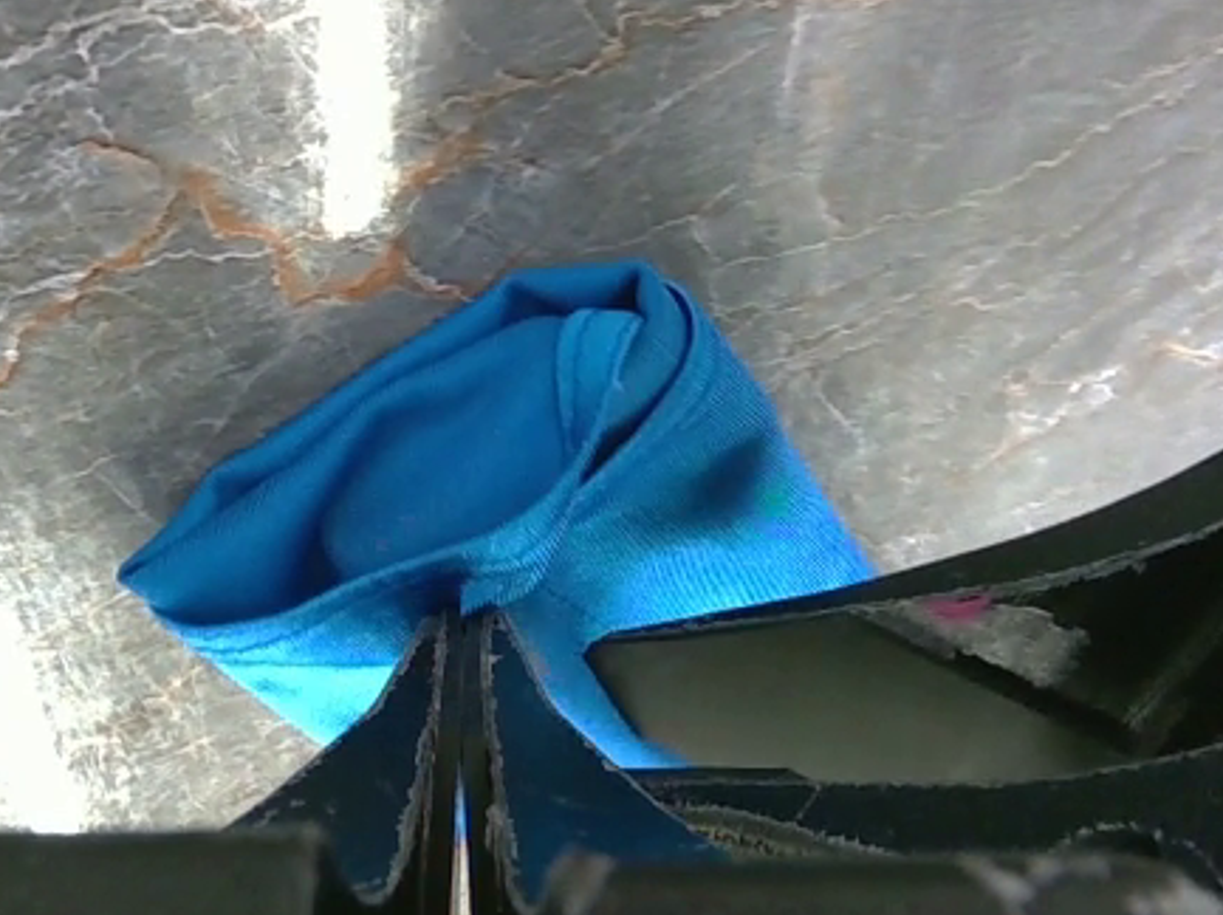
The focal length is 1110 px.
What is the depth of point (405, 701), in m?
0.11
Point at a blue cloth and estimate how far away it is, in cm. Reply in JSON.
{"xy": [563, 458], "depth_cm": 13.8}
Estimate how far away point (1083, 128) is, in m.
0.17
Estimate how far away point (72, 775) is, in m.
0.18
